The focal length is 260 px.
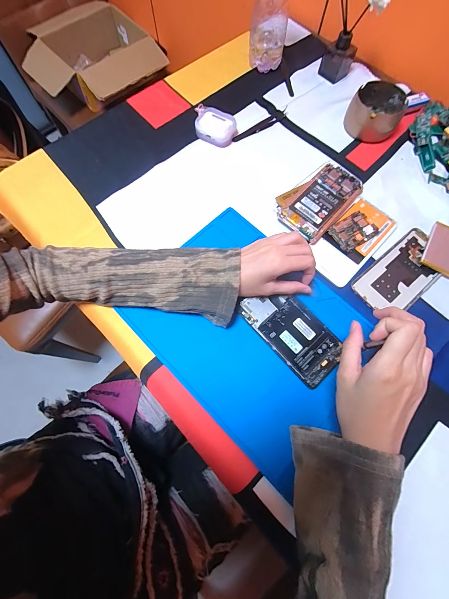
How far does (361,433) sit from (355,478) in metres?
0.038

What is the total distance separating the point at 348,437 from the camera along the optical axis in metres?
0.237

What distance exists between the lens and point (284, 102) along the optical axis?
496 millimetres

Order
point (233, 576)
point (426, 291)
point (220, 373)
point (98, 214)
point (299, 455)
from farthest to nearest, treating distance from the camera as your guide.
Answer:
point (233, 576) > point (98, 214) > point (426, 291) > point (220, 373) > point (299, 455)

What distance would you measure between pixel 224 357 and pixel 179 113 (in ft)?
1.478

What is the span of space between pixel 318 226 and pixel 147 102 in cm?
39.7

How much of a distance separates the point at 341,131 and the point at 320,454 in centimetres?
50.8

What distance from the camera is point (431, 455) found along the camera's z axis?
0.978 ft

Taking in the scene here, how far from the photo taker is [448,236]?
38.5 cm

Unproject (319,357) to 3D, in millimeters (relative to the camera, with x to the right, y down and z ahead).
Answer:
(120, 74, 325)

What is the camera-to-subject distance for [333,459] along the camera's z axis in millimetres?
240

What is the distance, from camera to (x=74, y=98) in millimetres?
876

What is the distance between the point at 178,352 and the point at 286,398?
144 mm

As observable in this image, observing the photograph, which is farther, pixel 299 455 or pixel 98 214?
pixel 98 214

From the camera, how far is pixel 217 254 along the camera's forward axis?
326 mm

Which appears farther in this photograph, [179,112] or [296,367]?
[179,112]

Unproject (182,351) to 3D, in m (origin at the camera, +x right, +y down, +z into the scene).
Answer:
(-0.054, 0.066, 0.327)

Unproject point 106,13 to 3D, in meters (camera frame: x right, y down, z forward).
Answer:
(-0.409, -0.990, 0.890)

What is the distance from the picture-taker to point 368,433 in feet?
0.746

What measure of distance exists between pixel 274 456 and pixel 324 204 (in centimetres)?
35.2

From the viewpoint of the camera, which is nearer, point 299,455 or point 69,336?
point 299,455

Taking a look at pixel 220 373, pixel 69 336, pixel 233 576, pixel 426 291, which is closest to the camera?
pixel 220 373

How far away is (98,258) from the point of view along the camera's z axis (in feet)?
1.031
